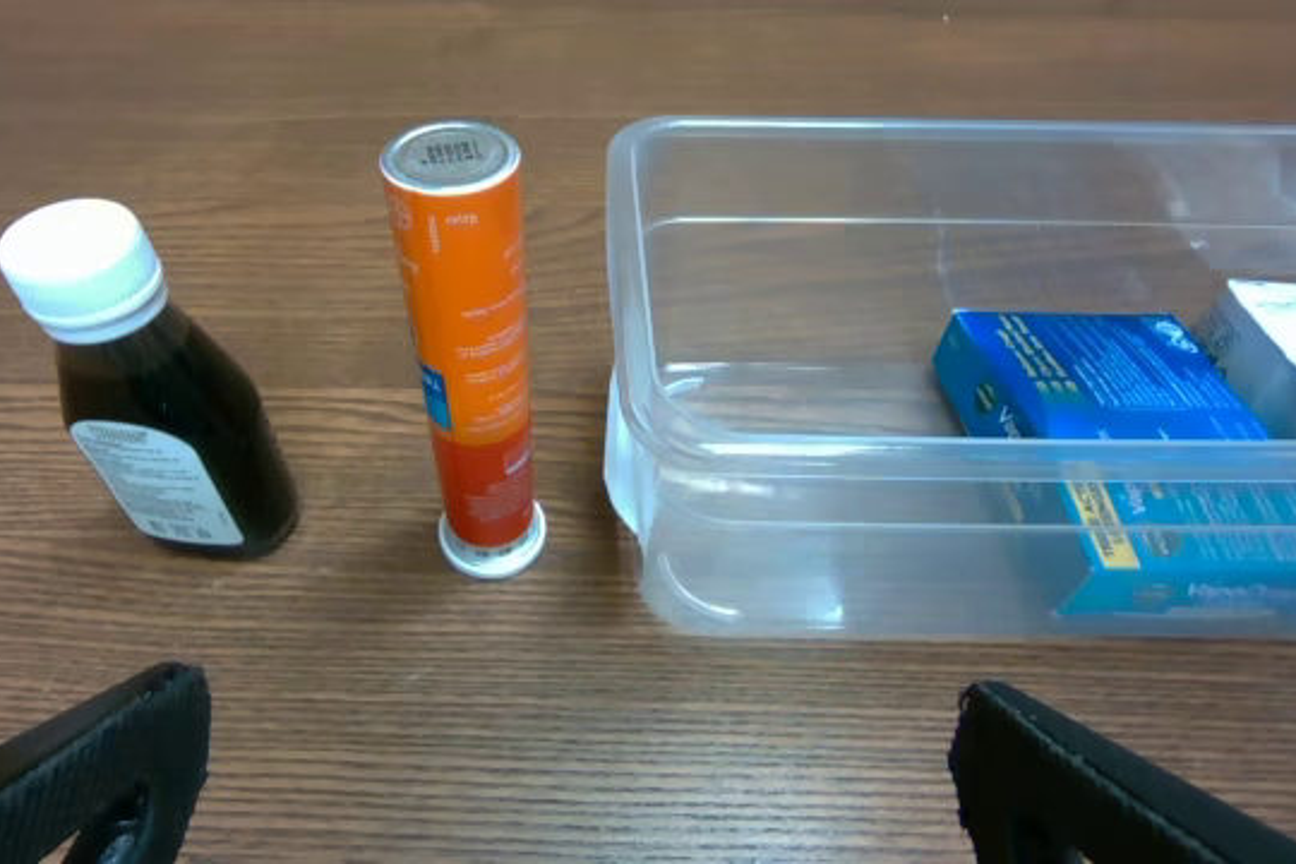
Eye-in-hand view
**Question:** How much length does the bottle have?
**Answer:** About 0.112 m.

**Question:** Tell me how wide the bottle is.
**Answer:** About 0.044 m.

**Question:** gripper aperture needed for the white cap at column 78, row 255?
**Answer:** About 0.029 m.

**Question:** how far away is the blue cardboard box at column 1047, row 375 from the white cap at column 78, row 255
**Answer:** About 0.280 m.

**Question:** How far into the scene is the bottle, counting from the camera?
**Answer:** About 0.200 m.

